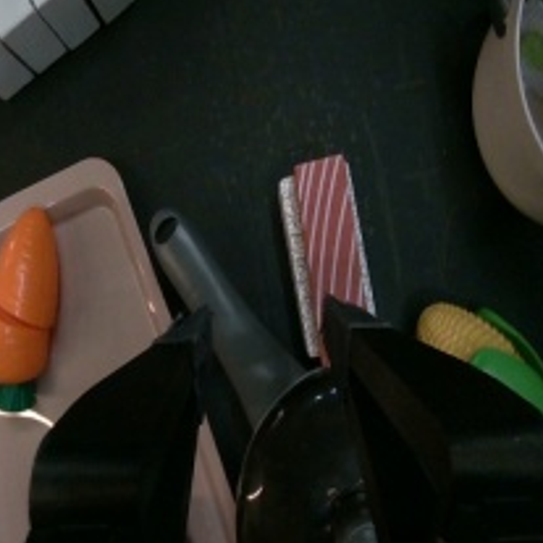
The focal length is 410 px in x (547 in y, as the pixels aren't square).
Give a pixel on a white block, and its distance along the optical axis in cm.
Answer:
(27,3), 20.7 cm

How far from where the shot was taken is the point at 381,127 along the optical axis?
0.241 m

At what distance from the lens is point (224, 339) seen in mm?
206

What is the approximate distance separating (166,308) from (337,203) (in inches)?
4.03

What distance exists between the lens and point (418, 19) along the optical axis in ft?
0.806

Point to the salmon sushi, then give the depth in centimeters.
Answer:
(331, 234), 20.7 centimeters

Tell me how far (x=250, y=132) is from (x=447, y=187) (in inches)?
4.50

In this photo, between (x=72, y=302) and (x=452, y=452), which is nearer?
(x=452, y=452)

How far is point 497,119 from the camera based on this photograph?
208mm

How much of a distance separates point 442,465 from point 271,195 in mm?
176

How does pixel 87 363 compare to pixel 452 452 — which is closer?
pixel 452 452

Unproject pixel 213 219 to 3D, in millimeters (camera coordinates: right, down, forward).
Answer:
(-34, -23, 238)

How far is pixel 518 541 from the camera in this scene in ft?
0.229

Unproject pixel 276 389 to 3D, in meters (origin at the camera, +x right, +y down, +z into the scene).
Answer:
(0.002, 0.045, 0.208)

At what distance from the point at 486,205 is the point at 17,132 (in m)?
0.280

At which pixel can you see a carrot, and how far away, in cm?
(22, 292), 20.7 cm

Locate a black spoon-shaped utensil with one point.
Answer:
(308, 452)

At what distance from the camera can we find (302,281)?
215mm

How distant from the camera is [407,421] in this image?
88 millimetres

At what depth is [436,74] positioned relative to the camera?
0.243 m
